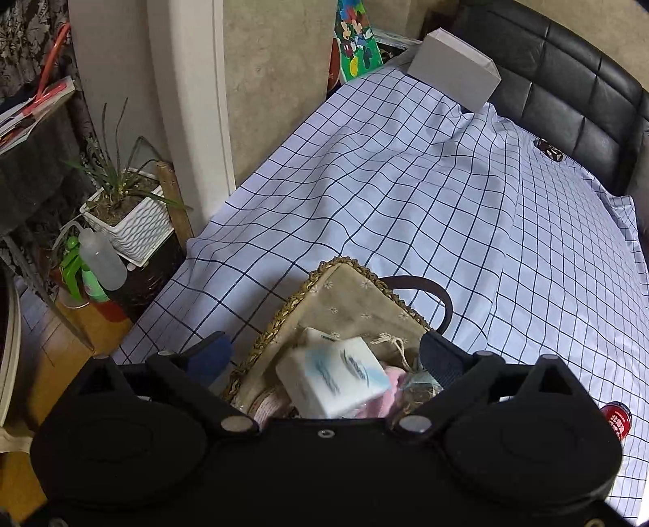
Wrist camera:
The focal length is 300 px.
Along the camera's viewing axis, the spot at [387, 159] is 50 centimeters out.
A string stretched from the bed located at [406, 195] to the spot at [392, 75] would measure 38 centimeters.
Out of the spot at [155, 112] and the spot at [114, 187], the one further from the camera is the spot at [114, 187].
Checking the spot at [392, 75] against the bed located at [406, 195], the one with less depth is the bed located at [406, 195].
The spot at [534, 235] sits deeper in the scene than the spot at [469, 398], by 39 centimeters.
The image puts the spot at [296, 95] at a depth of 51 centimeters.
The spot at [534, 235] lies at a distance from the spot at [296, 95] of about 51 centimeters.
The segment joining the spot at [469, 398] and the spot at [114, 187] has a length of 56 centimeters.
